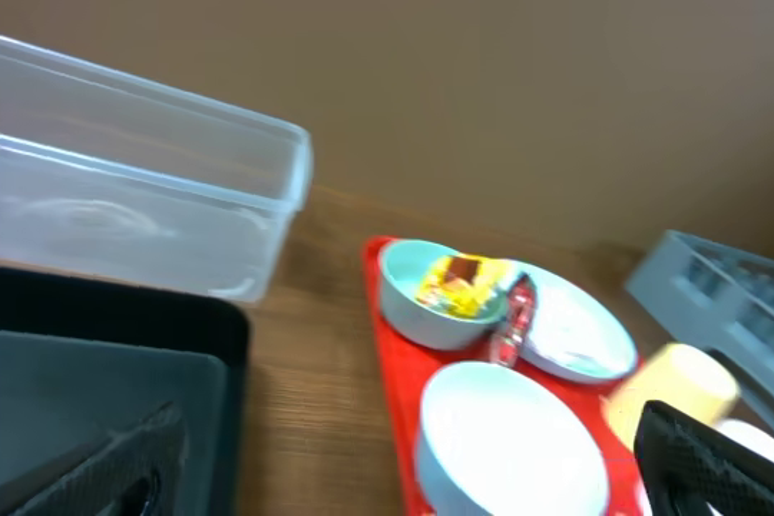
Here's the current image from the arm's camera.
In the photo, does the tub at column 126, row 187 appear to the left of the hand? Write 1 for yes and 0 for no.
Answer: 1
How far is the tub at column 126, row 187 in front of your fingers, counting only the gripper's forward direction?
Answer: 8.3 inches
